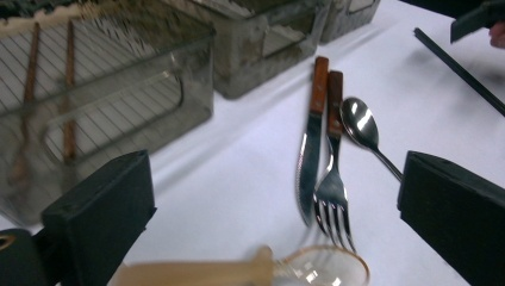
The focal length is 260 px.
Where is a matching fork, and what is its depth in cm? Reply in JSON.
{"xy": [330, 193], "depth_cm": 18.6}
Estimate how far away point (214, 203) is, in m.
0.175
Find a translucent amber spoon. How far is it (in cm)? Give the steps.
Pixel: (322, 265)
Edge pixels: (135, 265), (366, 265)
Span in pixels = 366 - 135 = 231 px
Real span ≈ 13.2 cm
Depth = focal length × real span / span in pixels = 260 × 13.2 / 231 = 14.9 cm
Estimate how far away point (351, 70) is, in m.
0.307
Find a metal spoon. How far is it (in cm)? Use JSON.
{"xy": [359, 122], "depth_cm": 22.5}
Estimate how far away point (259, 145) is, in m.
0.213
